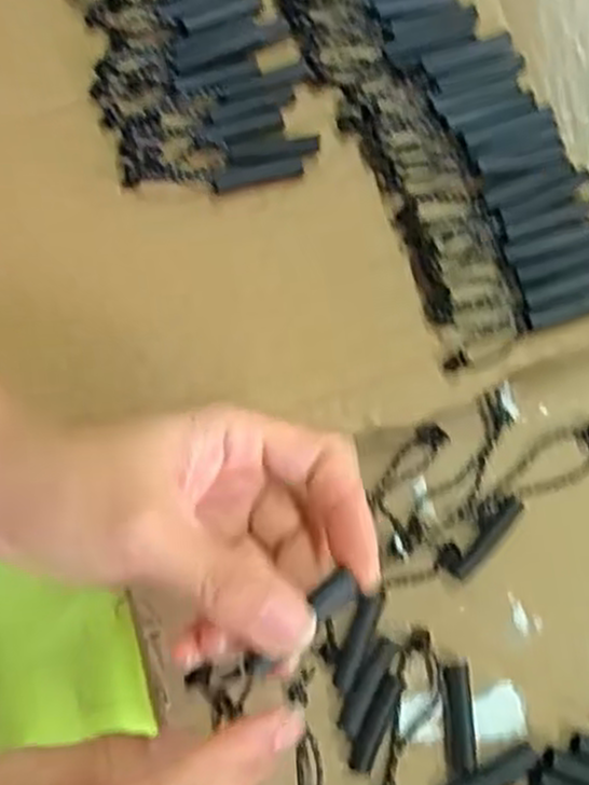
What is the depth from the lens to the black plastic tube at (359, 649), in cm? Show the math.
Opposite edges: (379, 592), (340, 695)
Actual size across the view ~ 4.1 cm
Size in the image = sqrt((379 - 340)**2 + (695 - 592)**2) = 110 px
Focal length ~ 860 px
Depth = focal length * actual size / size in the image = 860 * 4.1 / 110 = 32.1 cm
